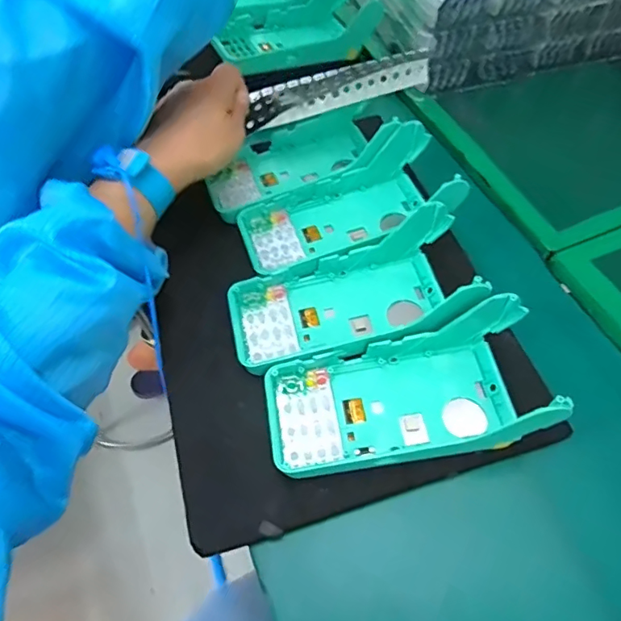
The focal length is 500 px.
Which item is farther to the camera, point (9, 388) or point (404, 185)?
point (404, 185)

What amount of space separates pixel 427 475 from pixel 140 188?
10.31 inches

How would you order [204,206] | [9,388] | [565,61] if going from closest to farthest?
[9,388]
[204,206]
[565,61]

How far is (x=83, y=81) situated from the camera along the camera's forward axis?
302 millimetres

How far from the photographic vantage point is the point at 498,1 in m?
0.454

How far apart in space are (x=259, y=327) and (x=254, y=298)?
0.080ft

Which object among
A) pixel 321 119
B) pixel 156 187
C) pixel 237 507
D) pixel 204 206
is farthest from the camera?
pixel 321 119

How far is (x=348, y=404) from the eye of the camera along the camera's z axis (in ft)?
1.079

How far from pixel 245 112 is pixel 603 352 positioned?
0.339 meters

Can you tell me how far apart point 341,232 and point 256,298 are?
0.095 meters

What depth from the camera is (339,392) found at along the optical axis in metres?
0.332

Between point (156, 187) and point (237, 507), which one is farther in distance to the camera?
point (156, 187)

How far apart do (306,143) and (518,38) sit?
239 millimetres

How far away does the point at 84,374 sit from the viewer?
31.5 centimetres

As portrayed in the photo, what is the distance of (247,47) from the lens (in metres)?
0.544

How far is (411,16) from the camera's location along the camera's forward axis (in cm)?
47.7

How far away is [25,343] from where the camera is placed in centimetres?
28.7

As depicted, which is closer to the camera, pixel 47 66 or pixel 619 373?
pixel 47 66

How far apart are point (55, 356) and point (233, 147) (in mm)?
196

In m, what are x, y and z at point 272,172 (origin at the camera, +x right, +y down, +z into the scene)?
(-0.035, -0.127, 0.456)

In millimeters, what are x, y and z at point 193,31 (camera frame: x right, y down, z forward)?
(-79, -187, 332)

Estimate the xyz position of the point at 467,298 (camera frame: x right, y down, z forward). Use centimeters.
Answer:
(10.2, -0.8, 32.2)

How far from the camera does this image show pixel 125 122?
1.170 ft
